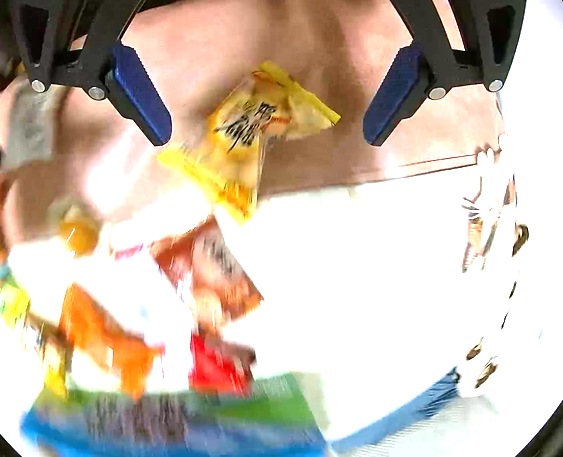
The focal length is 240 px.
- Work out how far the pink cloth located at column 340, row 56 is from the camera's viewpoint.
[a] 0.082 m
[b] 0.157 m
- b
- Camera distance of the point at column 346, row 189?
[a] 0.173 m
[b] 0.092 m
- a
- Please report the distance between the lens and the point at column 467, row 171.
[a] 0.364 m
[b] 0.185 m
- b
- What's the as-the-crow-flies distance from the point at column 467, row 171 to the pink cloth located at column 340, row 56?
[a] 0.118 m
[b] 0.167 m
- b
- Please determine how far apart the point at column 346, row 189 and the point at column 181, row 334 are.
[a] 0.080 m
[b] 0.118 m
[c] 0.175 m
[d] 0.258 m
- c
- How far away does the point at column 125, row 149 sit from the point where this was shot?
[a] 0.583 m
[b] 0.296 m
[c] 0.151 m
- c
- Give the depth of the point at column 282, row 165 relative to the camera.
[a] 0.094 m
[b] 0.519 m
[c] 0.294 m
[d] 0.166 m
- d
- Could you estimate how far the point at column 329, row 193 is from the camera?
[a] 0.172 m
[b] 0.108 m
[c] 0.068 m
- a
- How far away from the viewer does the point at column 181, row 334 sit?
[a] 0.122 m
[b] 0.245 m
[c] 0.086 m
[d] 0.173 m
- d
